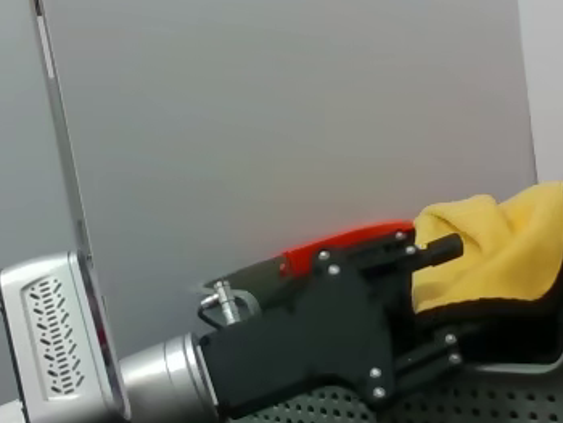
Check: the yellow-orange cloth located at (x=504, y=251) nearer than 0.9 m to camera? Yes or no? yes
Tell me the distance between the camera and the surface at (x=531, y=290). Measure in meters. 0.488
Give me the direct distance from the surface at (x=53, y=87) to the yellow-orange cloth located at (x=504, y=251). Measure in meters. 0.383
